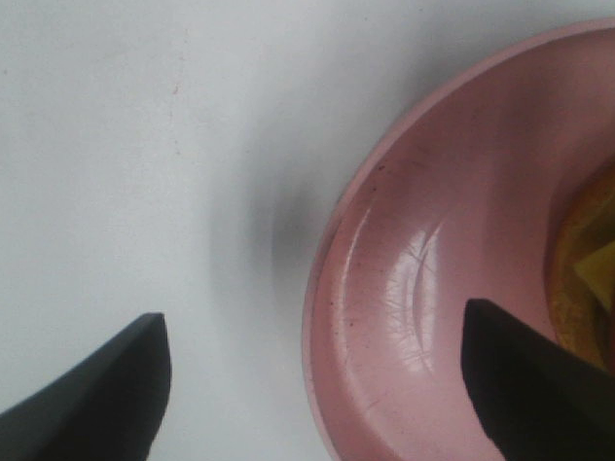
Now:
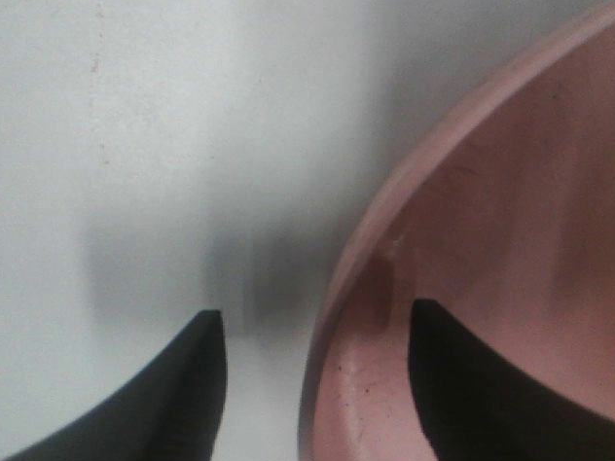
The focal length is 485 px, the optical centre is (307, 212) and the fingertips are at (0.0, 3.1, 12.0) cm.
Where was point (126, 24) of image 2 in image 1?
[197, 65]
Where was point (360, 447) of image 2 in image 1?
[347, 369]
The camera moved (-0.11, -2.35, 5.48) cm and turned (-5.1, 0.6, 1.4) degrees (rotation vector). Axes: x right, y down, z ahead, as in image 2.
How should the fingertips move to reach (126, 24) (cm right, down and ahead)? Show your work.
Same point in image 1: (197, 65)
Lens distortion: small
Without the rotation = (197, 65) rotated by (5.1, -0.6, -1.4) degrees = (184, 19)
Parallax in x = 184 - 126 = 58 px
Pixels from centre = 184 - 307 = -123 px
Depth = (focal length * move right - pixels from centre * move ahead) / parallax = (485 * (-0.11) - (-123) * 5.48) / 58 = (-53.35 - (-674.04)) / 58 = 620.69 / 58 = 10.7 cm
Right of the camera = (x - centre x) * depth / focal length = (126 - 307) * 10.7 / 485 = -4.0 cm
Down from the camera = (y - centre y) * depth / focal length = (24 - 212) * 10.7 / 485 = -4.1 cm
From the fingertips = (right, down, depth) - fingertips = (-4.0, -4.1, 10.7) - (0.0, 3.1, 12.0) = (-4.0, -7.2, -1.3) cm
If I closed now, would that point be between the fingertips? no
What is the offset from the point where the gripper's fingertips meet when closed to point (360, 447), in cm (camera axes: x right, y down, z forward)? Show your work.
Same point in image 1: (347, 369)
Lens distortion: small
Without the rotation = (347, 369) rotated by (5.1, -0.6, -1.4) degrees = (344, 321)
Parallax in y = 321 - 447 = -126 px
Pixels from centre = 321 - 212 = 109 px
Depth = (focal length * move down - pixels from centre * move ahead) / parallax = (485 * (-2.35) - 109 * 5.48) / (-126) = (-1139.75 - 597.32) / (-126) = -1737.07 / (-126) = 13.8 cm
Right of the camera = (x - centre x) * depth / focal length = (360 - 307) * 13.8 / 485 = 1.5 cm
Down from the camera = (y - centre y) * depth / focal length = (447 - 212) * 13.8 / 485 = 6.7 cm
From the fingertips = (right, down, depth) - fingertips = (1.5, 6.7, 13.8) - (0.0, 3.1, 12.0) = (1.5, 3.6, 1.8) cm
If I closed now, would that point be between the fingertips? no
